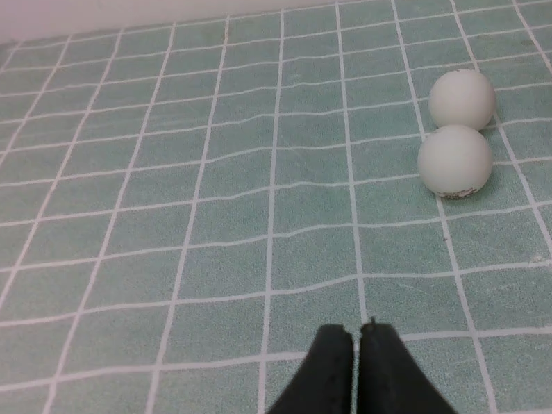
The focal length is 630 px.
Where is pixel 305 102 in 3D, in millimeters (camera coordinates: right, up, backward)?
(21, 74, -442)

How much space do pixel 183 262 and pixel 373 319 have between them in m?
0.117

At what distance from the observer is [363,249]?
32.4 cm

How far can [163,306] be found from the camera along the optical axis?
0.320 meters

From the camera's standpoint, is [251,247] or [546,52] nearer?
[251,247]

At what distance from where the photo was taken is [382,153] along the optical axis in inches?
15.07

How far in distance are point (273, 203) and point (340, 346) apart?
26.4cm

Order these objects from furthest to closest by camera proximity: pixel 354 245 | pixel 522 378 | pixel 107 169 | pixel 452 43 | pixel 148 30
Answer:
pixel 148 30, pixel 452 43, pixel 107 169, pixel 354 245, pixel 522 378

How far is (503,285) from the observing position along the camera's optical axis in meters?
0.288

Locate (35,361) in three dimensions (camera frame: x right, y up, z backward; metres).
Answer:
(-0.112, -0.073, -0.308)

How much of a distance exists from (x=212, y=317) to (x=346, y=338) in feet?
0.687

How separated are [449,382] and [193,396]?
110 mm

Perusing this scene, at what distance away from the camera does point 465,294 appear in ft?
0.948

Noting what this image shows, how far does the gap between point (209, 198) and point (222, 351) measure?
113mm

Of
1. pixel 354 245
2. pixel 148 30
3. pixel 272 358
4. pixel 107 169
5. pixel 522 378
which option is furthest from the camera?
pixel 148 30

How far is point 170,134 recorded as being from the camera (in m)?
0.439

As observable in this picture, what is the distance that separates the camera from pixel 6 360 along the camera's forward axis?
0.312 m

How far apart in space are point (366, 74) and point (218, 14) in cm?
18.3

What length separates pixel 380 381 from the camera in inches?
3.58

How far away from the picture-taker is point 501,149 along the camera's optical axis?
0.364 m

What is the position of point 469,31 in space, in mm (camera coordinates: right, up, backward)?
(149, 136, -477)

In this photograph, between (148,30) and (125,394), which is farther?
(148,30)

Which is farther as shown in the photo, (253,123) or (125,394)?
(253,123)
